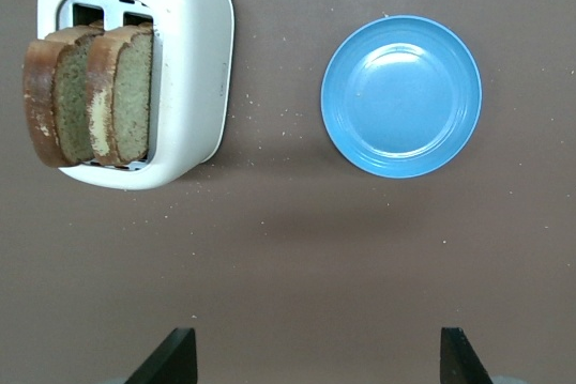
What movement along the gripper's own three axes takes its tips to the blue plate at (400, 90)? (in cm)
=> Right by 7.9 centimeters; up by 14.3 centimeters; forward by 37.6 centimeters.
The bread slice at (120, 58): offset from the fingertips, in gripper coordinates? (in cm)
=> Left by 15.5 centimeters; up by 13.9 centimeters; forward by 14.9 centimeters.
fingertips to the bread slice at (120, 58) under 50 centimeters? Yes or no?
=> Yes.
